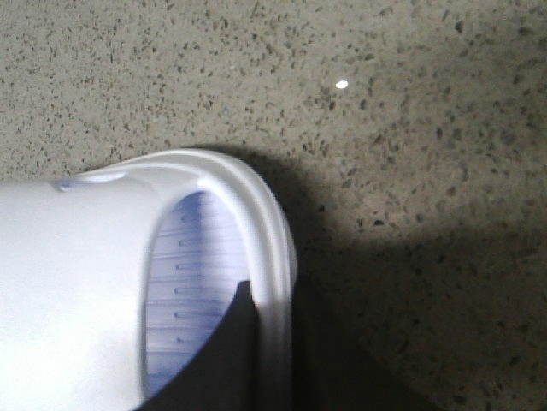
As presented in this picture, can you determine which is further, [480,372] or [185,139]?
[185,139]

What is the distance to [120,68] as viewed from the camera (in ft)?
0.634

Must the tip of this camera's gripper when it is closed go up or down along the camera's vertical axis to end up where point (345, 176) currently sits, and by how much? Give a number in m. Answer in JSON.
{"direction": "up", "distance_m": 0.038}

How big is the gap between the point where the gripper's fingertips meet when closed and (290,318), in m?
0.024

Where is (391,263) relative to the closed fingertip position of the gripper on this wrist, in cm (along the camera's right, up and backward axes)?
(3.4, 1.2, -0.9)

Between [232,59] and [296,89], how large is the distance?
1.24 inches

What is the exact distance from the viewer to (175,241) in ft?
0.484

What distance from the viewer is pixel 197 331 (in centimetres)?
14.4

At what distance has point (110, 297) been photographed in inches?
5.28

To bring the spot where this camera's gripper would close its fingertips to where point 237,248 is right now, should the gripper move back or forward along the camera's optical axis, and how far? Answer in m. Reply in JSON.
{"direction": "forward", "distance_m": 0.021}

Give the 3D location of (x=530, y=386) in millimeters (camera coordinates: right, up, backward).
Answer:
(64, -48, -107)

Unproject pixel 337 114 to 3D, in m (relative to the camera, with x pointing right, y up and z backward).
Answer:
(0.020, 0.027, -0.138)

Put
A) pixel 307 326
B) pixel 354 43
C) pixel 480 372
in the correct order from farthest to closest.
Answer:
pixel 354 43
pixel 480 372
pixel 307 326

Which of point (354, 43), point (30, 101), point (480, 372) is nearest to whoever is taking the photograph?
point (480, 372)

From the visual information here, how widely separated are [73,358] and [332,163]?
0.106 meters

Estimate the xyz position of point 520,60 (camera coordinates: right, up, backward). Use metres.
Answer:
(0.065, 0.036, -0.112)

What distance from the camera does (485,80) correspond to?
0.116m

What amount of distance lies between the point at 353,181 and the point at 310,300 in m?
0.049

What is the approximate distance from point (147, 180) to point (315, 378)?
10.0 centimetres

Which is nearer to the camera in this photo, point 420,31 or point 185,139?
point 420,31

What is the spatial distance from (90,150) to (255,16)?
4.03 inches

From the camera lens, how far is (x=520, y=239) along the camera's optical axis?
11.0cm

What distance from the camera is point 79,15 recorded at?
21.1 centimetres

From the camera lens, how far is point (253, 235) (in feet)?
0.362

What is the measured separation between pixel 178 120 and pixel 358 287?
0.099m

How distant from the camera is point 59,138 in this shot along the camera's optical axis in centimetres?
21.4

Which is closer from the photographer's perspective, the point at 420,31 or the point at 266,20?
the point at 420,31
